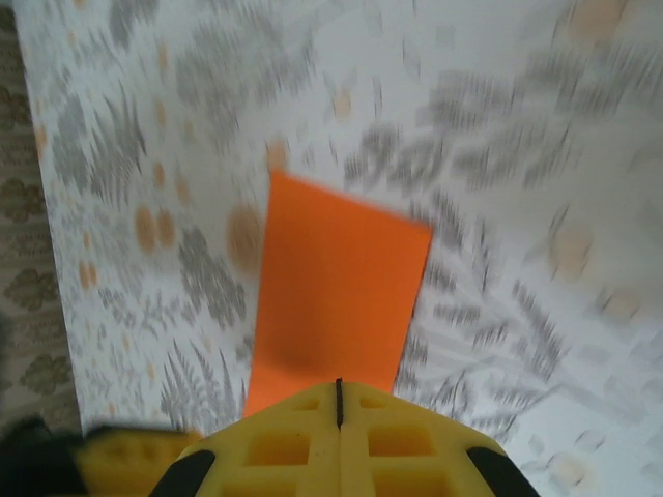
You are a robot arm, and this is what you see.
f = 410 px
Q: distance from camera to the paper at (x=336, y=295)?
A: It's roughly 18.1 centimetres from the lens.
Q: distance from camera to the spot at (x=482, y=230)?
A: It's roughly 13.0 centimetres from the lens.
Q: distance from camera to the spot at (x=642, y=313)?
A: It's roughly 10.3 centimetres from the lens.
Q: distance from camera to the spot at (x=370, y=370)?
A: It's roughly 17.3 centimetres from the lens.
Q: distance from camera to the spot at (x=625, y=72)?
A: It's roughly 9.9 centimetres from the lens.
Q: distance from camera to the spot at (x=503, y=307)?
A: It's roughly 12.9 centimetres from the lens.
